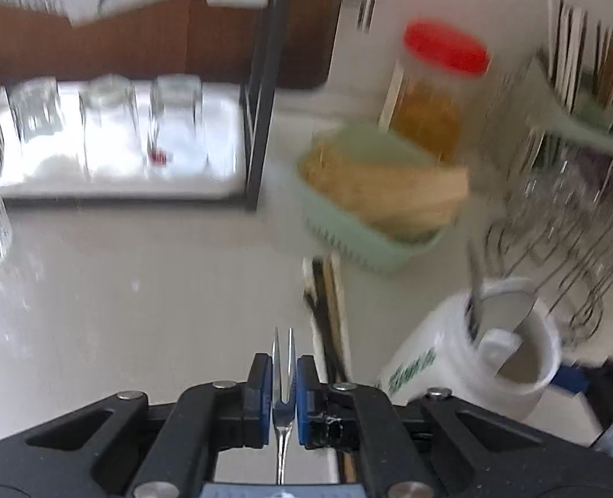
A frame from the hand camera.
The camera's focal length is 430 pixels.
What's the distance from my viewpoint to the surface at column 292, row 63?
I'd estimate 0.38 m.
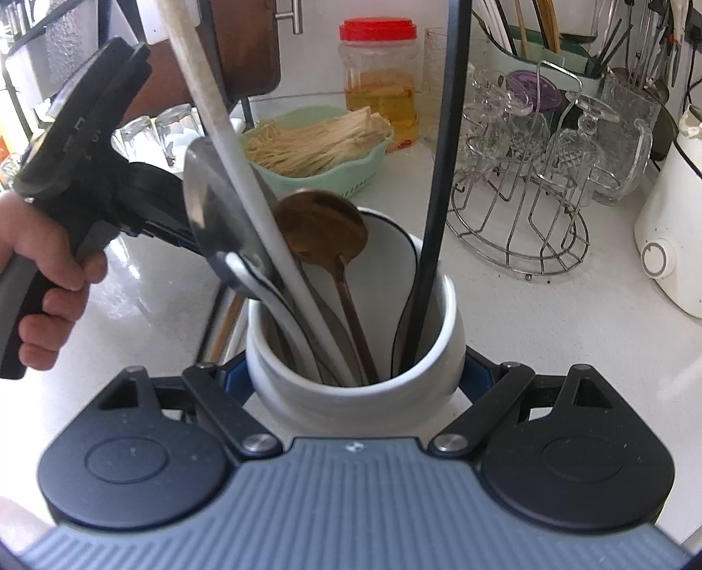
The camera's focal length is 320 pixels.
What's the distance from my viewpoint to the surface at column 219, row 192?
I'd estimate 0.07 m.
